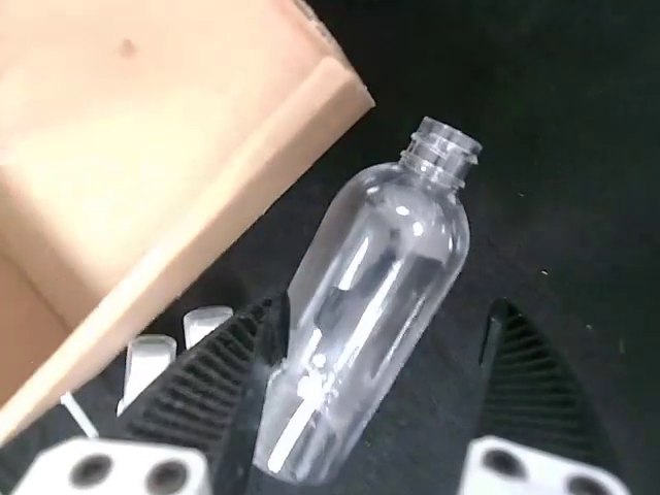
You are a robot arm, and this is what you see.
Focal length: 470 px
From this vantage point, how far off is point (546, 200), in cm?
about 14.7 centimeters
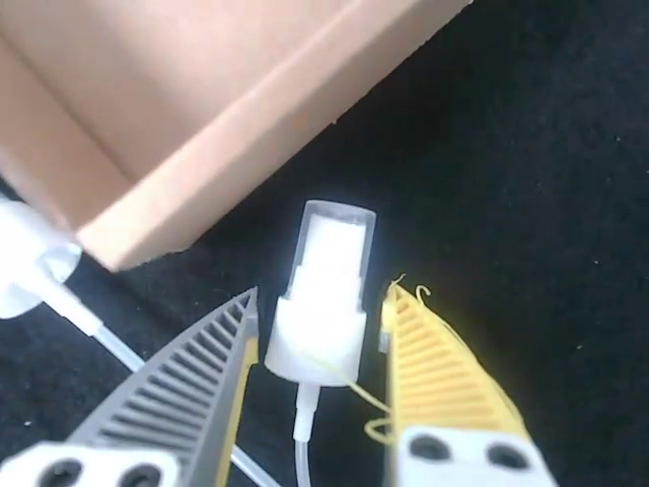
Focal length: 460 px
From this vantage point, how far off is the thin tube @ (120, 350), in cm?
about 12.6 centimeters
